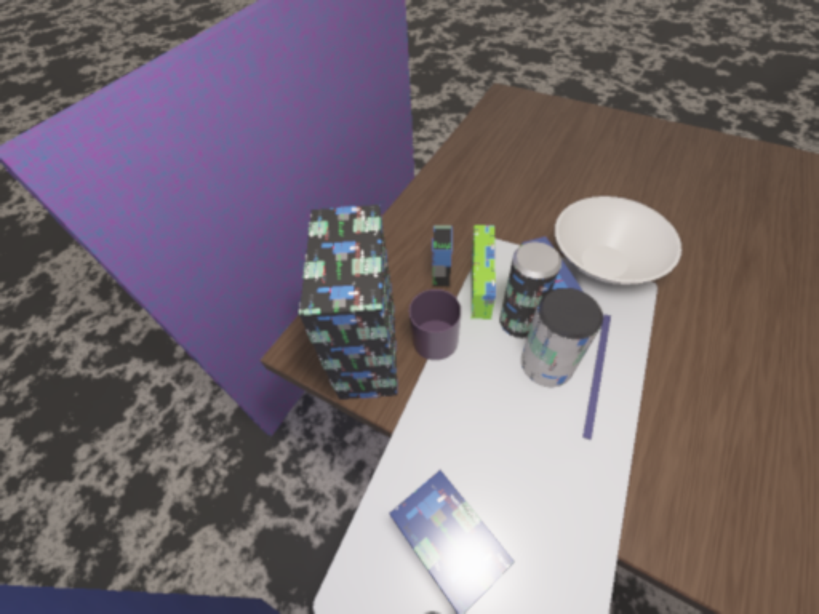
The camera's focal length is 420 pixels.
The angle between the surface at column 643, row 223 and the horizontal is 52 deg.
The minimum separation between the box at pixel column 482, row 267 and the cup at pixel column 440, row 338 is 2.7cm.
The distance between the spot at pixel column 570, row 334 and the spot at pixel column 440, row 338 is 14.8cm.
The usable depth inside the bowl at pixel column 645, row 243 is 5.2cm.
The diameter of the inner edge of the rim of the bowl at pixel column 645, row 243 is 15.7cm.
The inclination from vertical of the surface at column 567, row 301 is 90 deg.
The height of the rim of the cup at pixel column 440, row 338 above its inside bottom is 6.8cm.
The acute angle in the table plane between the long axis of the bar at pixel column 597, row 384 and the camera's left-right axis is 68 deg.
